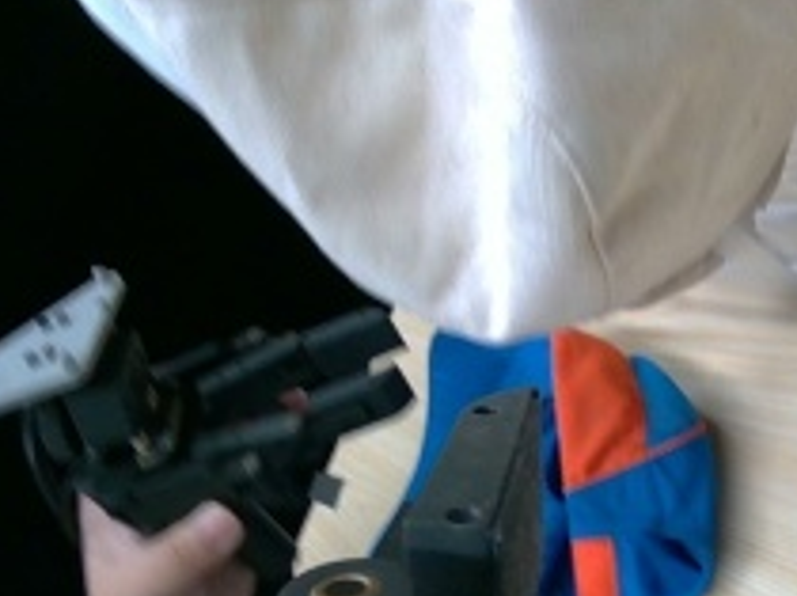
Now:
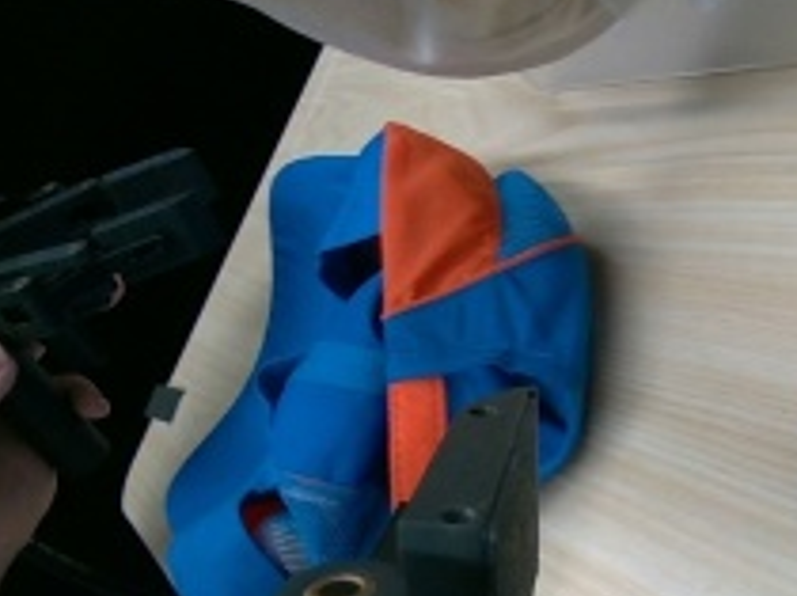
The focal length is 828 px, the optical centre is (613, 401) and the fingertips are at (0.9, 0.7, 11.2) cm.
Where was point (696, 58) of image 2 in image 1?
[787, 290]
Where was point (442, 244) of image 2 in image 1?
[603, 433]
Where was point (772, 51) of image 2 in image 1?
out of view
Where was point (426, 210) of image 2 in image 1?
[589, 403]
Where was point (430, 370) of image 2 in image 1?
[601, 530]
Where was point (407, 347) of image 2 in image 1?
[584, 513]
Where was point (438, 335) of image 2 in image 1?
[606, 505]
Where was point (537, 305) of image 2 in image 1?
[678, 483]
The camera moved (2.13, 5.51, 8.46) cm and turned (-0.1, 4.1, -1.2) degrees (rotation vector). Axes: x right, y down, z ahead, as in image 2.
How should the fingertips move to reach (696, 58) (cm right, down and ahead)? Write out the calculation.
In image 1: (787, 290)
Lens distortion: small
Corrected for the turn = (787, 290) rotated by (0.1, -4.1, 1.2) degrees = (728, 293)
Shift in y = 293 − 58 = 235 px
Pixels from centre = 293 − 401 = -108 px
Depth = (focal length × move down − pixels from centre × move ahead) ÷ shift = (828 × 5.51 − (-108) × 8.46) ÷ 235 = (4562.28 − (-913.68)) ÷ 235 = 5475.96 ÷ 235 = 23.3 cm
Right of the camera = (x − centre x) × depth ÷ focal length = (696 − 613) × 23.3 ÷ 828 = 2.3 cm
Down from the camera = (y − centre y) × depth ÷ focal length = (58 − 401) × 23.3 ÷ 828 = -9.7 cm
From the fingertips = (right, down, depth) − fingertips = (2.3, -9.7, 23.3) − (0.9, 0.7, 11.2) = (1.4, -10.4, 12.1) cm
Between the fingers? no
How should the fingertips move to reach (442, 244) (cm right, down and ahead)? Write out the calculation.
In image 1: (603, 433)
Lens distortion: small
Corrected for the turn = (603, 433) rotated by (0.1, -4.1, 1.2) degrees = (543, 431)
Shift in y = 431 − 244 = 187 px
Pixels from centre = 431 − 401 = 30 px
Depth = (focal length × move down − pixels from centre × move ahead) ÷ shift = (828 × 5.51 − 30 × 8.46) ÷ 187 = (4562.28 − 253.8) ÷ 187 = 4308.48 ÷ 187 = 23.0 cm
Right of the camera = (x − centre x) × depth ÷ focal length = (442 − 613) × 23.0 ÷ 828 = -4.8 cm
Down from the camera = (y − centre y) × depth ÷ focal length = (244 − 401) × 23.0 ÷ 828 = -4.4 cm
From the fingertips = (right, down, depth) − fingertips = (-4.8, -4.4, 23.0) − (0.9, 0.7, 11.2) = (-5.7, -5.1, 11.8) cm
Between the fingers? no
